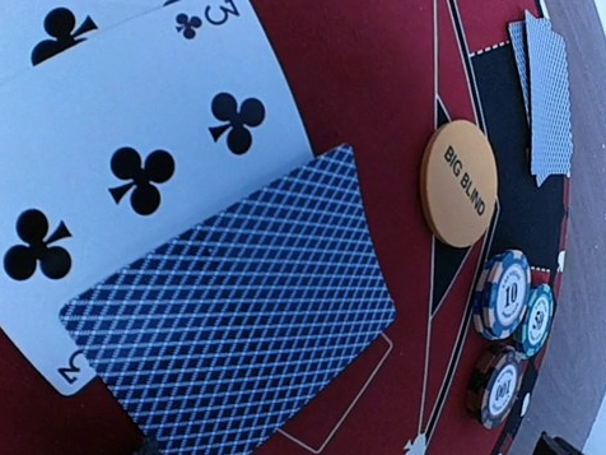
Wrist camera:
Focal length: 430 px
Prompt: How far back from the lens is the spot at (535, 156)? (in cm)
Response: 19.2

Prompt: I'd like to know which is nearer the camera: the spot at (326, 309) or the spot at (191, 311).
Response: spot at (191, 311)

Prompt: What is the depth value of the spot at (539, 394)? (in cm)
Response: 23.9

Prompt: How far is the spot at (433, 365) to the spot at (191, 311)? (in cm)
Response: 10.4

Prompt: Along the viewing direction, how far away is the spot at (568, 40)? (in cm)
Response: 23.3

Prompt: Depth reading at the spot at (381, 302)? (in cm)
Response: 13.6

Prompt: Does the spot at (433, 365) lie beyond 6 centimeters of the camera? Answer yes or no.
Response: yes

